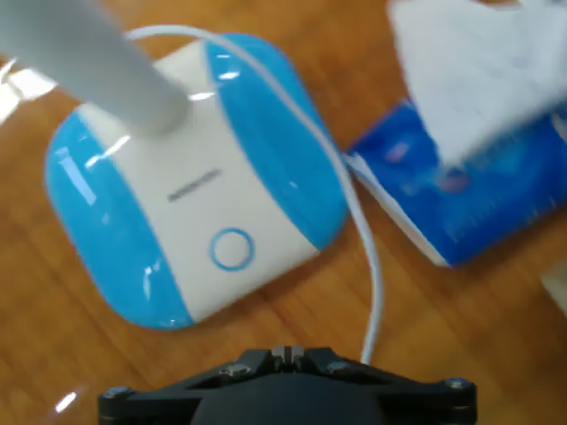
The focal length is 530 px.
- nearer the camera, pixel (515, 151) or pixel (30, 372): pixel (515, 151)
- nearer the camera, pixel (1, 365) or pixel (496, 168): pixel (496, 168)
- measured depth of pixel (187, 341): 14 inches
- real distance pixel (515, 151) to pixel (30, 372): 13 inches
